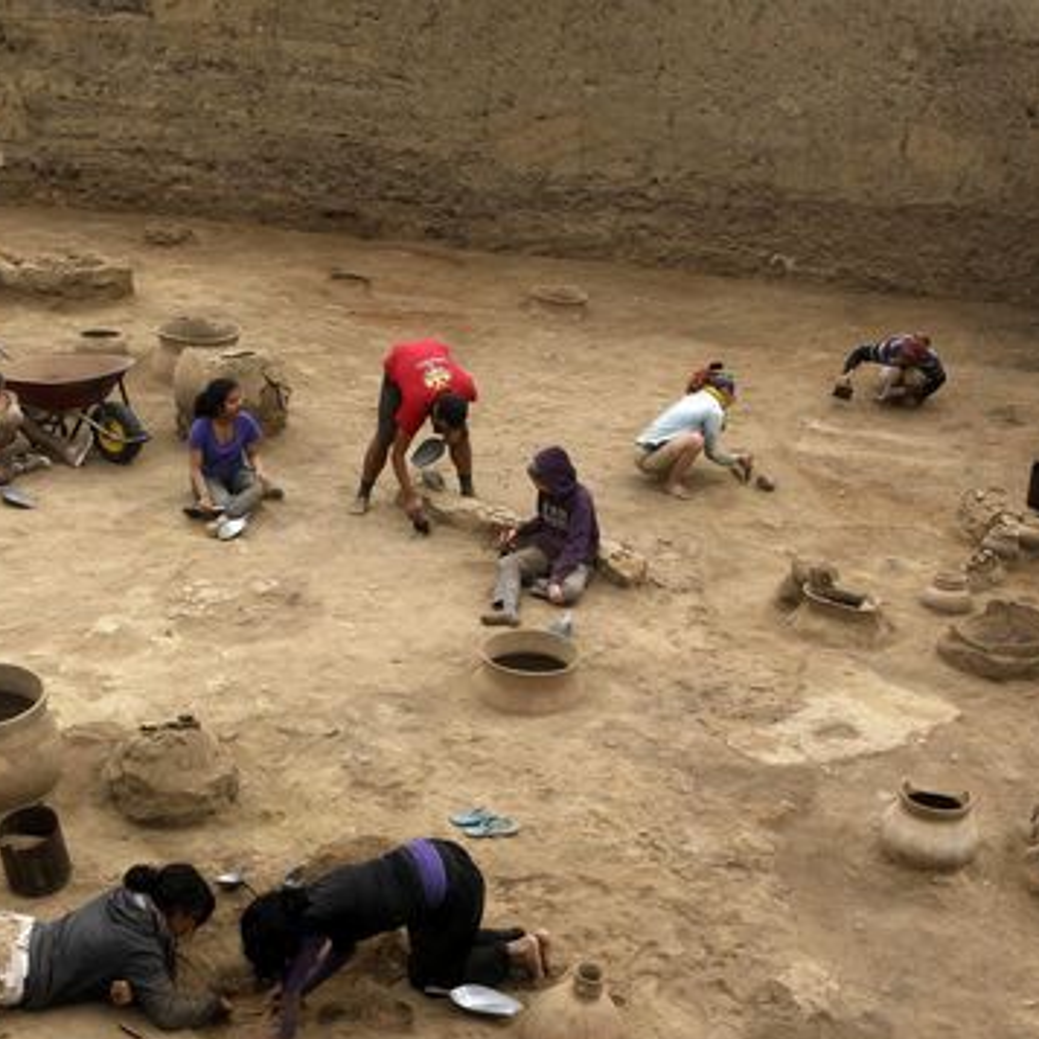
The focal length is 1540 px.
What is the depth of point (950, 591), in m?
7.828
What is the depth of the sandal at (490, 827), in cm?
580.9
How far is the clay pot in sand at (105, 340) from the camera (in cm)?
1022.7
